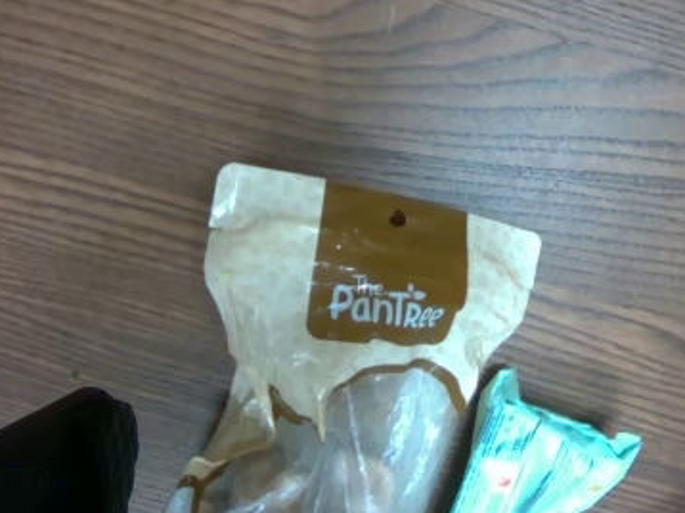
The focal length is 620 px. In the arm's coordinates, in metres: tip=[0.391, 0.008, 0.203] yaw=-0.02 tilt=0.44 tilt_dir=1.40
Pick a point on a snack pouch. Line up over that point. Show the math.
Snack pouch: pixel (370, 282)
Going straight down, the gripper lands at: (390, 282)
Offset right in the picture: about -0.008 m
Offset up in the picture: about 0.000 m
Picture right, in the arm's axes = (cos(yaw), sin(yaw)) = (cos(-0.02), sin(-0.02)) = (1.000, -0.020)
Picture up, in the arm's axes = (-sin(yaw), cos(yaw)) = (0.020, 1.000)
Move = offset right * picture right + offset up * picture up = -0.008 * (1.000, -0.020) + 0.000 * (0.020, 1.000) = (-0.008, 0.000) m
New position = tip + move = (0.391, 0.008) + (-0.008, 0.000) = (0.383, 0.008) m
Distance to move = sqrt((-0.008)^2 + 0.000^2) = 0.008 m
Lined up to begin with (within 0.02 m)? 0.008 < 0.02, so yes
